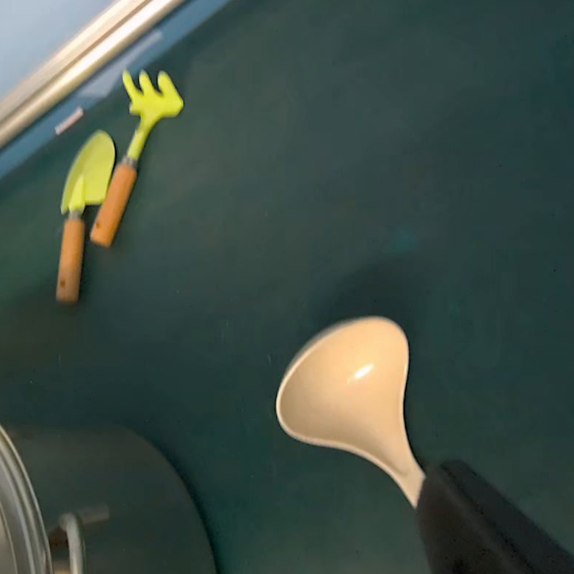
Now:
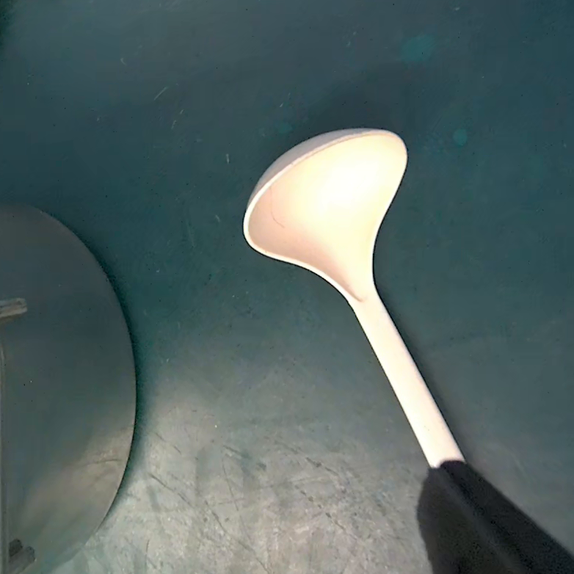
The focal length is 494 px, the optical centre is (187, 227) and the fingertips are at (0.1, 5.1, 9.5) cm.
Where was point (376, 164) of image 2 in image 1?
[381, 344]
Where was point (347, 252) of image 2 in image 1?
[381, 429]
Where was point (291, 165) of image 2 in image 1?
[306, 355]
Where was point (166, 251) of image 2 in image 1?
[231, 452]
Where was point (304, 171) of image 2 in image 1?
[320, 359]
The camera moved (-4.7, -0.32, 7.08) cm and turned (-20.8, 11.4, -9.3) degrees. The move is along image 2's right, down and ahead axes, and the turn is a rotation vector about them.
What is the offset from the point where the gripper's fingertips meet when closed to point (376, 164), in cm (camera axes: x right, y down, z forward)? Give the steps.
Match in image 1: (381, 344)
Lens distortion: small
Corrected for the turn = (381, 344) rotated by (20.8, -11.4, 9.3) degrees = (265, 181)
Shift in x = 265 − 376 = -111 px
Pixels from centre = 265 − 187 = 78 px
Depth = (focal length × move right − pixels from centre × move ahead) ÷ shift = (494 × (-4.7) − 78 × 7.08) ÷ (-111) = (-2321.8 − 552.24) ÷ (-111) = -2874.04 ÷ (-111) = 25.9 cm
Right of the camera ≈ 9.9 cm
Down from the camera ≈ -3.1 cm
Offset = (right, down, depth) − fingertips = (9.9, -3.1, 25.9) − (0.1, 5.1, 9.5) = (9.8, -8.2, 16.4) cm
Between the fingers? no
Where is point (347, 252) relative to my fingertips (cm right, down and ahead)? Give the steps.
Match in image 1: (381, 429)
Lens distortion: small
Corrected for the turn = (381, 429) rotated by (20.8, -11.4, 9.3) degrees = (247, 252)
Shift in x = 247 − 347 = -100 px
Pixels from centre = 247 − 187 = 60 px
Depth = (focal length × move right − pixels from centre × move ahead) ÷ shift = (494 × (-4.7) − 60 × 7.08) ÷ (-100) = (-2321.8 − 424.8) ÷ (-100) = -2746.6 ÷ (-100) = 27.5 cm
Right of the camera = (x − centre x) × depth ÷ focal length = (347 − 187) × 27.5 ÷ 494 = 8.9 cm
Down from the camera = (y − centre y) × depth ÷ focal length = (252 − 227) × 27.5 ÷ 494 = 1.4 cm
Offset = (right, down, depth) − fingertips = (8.9, 1.4, 27.5) − (0.1, 5.1, 9.5) = (8.8, -3.7, 18.0) cm
Between the fingers? no
